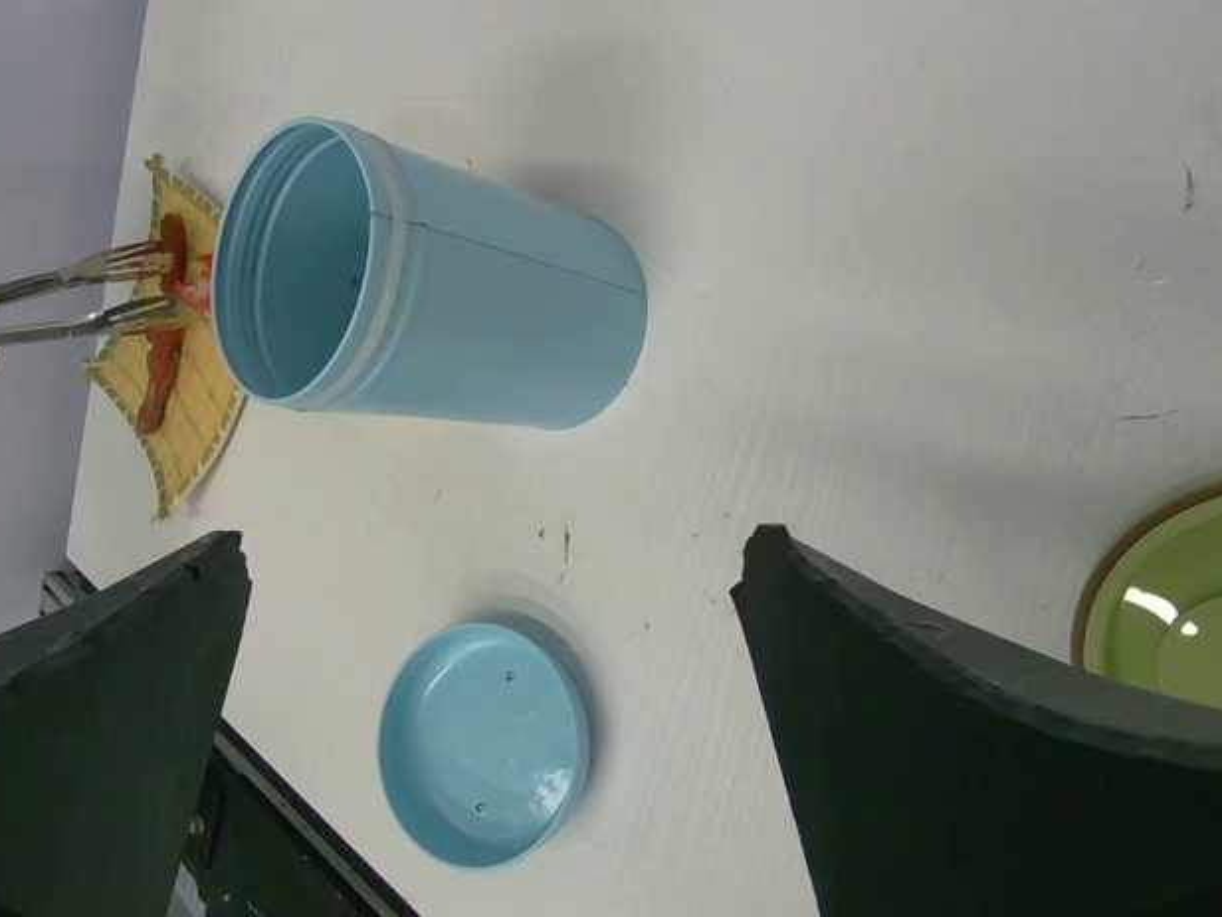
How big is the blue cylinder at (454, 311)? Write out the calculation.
Real span ~ 18.1 cm
Opposite edges: (221, 234), (630, 370)
Span in pixels = sqrt((630 - 221)**2 + (370 - 234)**2) = 431 px
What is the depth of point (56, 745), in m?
0.085
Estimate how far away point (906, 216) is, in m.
0.304
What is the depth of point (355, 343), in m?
0.281
